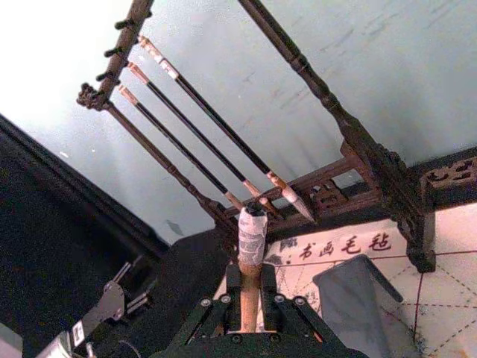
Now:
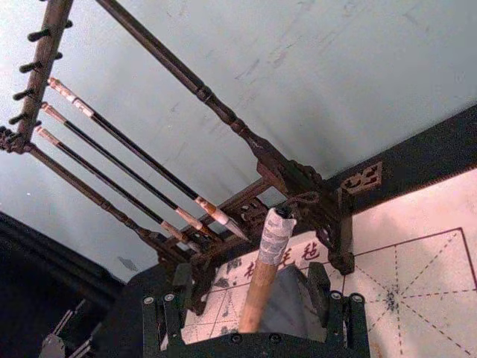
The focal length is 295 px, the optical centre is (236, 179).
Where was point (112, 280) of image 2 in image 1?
[157, 240]
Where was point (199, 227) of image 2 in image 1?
[264, 201]
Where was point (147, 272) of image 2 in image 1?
[192, 238]
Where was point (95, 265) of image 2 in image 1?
[144, 224]
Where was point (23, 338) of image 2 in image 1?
[80, 280]
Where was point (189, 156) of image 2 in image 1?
[255, 129]
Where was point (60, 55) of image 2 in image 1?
[150, 14]
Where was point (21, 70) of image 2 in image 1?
[116, 26]
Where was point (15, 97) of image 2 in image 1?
[105, 54]
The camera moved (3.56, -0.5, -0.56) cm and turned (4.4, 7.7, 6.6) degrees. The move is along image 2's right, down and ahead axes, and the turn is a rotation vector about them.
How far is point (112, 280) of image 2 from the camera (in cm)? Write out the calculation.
Same point in image 1: (157, 240)
Lens distortion: small
Corrected for the turn = (157, 240) rotated by (-4.4, -7.7, -6.6) degrees = (120, 279)
Parallax in x = 120 - 112 = 8 px, too small to triangulate
Estimated depth ≈ 95.8 cm
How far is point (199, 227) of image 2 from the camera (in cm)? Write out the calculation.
Same point in image 1: (264, 201)
Lens distortion: small
Corrected for the turn = (264, 201) rotated by (-4.4, -7.7, -6.6) degrees = (228, 223)
Parallax in x = 228 - 199 = 29 px
Pixels from centre = 228 - 236 = -8 px
Depth = (focal length × move right - pixels from centre × move ahead) / parallax = (295 × 3.56 - (-8) × (-0.56)) / 29 = (1050.2 - 4.48) / 29 = 1045.72 / 29 = 36.1 cm
